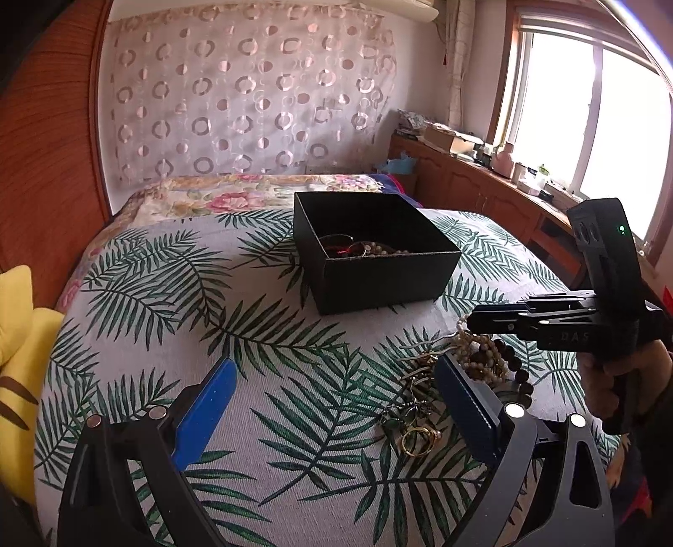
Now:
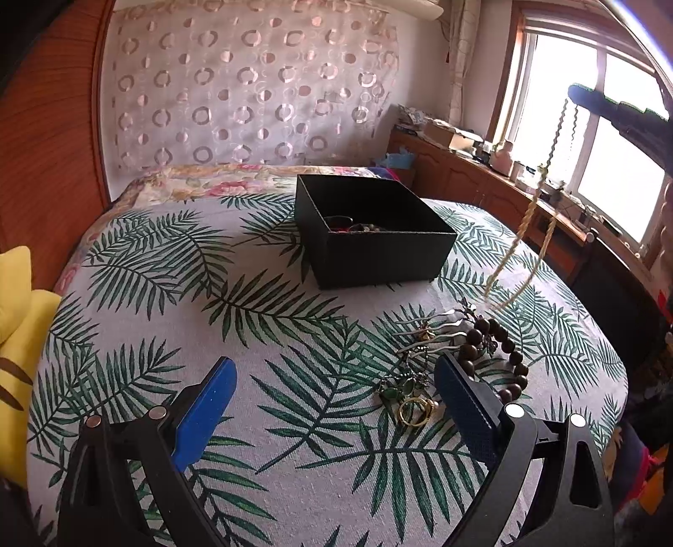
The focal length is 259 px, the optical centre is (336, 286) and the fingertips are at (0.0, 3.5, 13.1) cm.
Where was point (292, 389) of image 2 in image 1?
[293, 423]
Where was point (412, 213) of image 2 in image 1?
[414, 227]
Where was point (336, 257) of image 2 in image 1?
[335, 283]
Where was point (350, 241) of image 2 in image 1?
[349, 267]
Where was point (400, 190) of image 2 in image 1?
[401, 204]
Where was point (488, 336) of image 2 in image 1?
[493, 356]
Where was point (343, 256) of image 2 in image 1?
[343, 282]
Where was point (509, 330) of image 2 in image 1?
[515, 348]
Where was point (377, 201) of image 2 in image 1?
[377, 217]
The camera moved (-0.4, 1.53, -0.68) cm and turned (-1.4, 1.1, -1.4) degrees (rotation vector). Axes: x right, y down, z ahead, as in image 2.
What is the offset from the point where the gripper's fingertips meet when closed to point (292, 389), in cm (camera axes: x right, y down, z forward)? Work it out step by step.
Same point in image 1: (293, 423)
Lens distortion: too large to triangulate
Depth: about 14.8 cm
Right of the camera: about -2.7 cm
Down from the camera: about 6.3 cm
Offset = (right, down, depth) - fingertips = (-2.7, 6.3, 14.8) - (0.0, 3.5, 13.1) = (-2.7, 2.8, 1.7) cm
Would the fingertips close on that exact spot? no
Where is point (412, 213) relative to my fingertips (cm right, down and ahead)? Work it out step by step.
Same point in image 1: (414, 227)
Lens distortion: too large to triangulate
Depth: about 27.5 cm
Right of the camera: about 8.6 cm
Down from the camera: about -8.3 cm
Offset = (right, down, depth) - fingertips = (8.6, -8.3, 27.5) - (0.0, 3.5, 13.1) = (8.6, -11.8, 14.4) cm
Would the fingertips close on that exact spot? no
